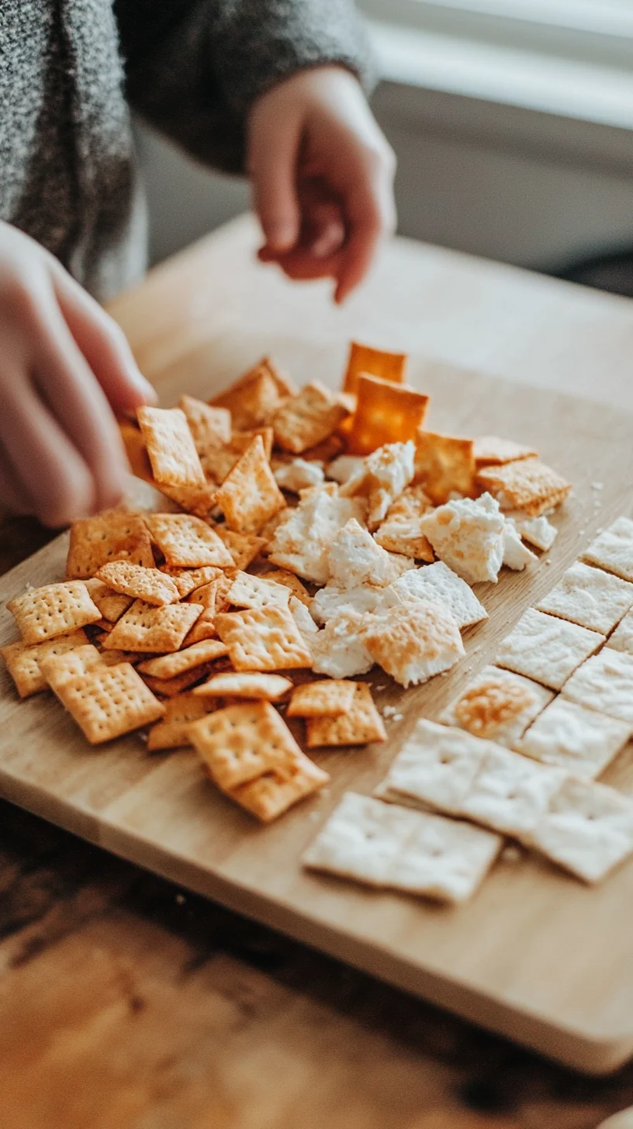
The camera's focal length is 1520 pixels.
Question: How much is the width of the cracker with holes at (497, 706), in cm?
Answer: 4.8 centimetres

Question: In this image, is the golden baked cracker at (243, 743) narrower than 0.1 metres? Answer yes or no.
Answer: yes

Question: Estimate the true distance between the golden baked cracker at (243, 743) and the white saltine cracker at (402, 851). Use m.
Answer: 0.080 metres

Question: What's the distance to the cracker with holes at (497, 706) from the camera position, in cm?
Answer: 63.2 centimetres

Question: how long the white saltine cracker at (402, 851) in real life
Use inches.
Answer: 2.7 inches

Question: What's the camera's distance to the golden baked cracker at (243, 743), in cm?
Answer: 61.7 centimetres

